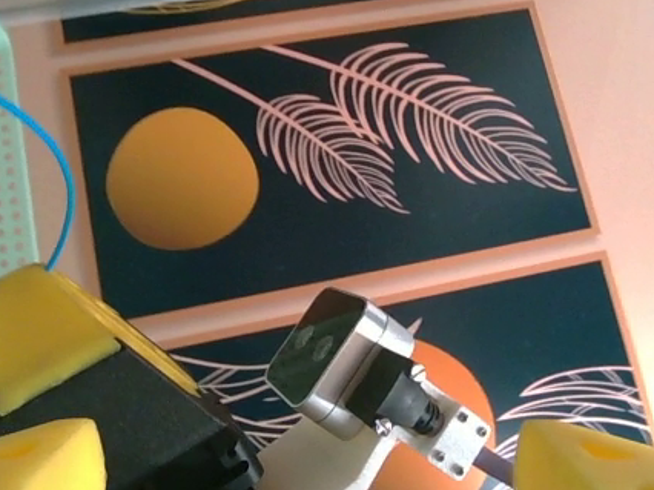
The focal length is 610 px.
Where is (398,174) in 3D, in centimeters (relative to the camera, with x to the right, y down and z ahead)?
(8.9, -8.9, 76.3)

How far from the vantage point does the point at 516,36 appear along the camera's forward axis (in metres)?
0.81

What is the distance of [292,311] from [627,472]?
0.65 metres

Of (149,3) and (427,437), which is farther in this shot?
(149,3)

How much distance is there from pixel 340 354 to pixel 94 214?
59.2 centimetres

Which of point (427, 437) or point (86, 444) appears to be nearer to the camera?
point (86, 444)

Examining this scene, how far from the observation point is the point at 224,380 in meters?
0.70

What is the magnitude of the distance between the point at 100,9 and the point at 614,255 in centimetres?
71.8

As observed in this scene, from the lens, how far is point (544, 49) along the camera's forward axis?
81.4cm

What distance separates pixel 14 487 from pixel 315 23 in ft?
2.55

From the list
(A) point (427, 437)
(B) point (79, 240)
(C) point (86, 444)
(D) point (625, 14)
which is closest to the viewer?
(C) point (86, 444)

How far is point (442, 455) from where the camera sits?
18.9cm

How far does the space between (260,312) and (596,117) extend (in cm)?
50.8

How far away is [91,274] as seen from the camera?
69.6 centimetres

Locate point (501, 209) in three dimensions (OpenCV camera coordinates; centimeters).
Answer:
(21.9, -4.5, 77.2)

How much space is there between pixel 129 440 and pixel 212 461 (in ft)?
0.08

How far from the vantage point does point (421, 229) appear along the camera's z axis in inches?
29.76

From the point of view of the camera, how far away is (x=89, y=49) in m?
0.73

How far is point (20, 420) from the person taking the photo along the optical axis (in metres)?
0.15

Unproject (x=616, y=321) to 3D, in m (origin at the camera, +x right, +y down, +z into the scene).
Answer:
(0.358, 0.095, 0.769)

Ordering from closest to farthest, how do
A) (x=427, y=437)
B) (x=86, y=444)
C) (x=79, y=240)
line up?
(x=86, y=444) → (x=427, y=437) → (x=79, y=240)

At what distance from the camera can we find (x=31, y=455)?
78mm
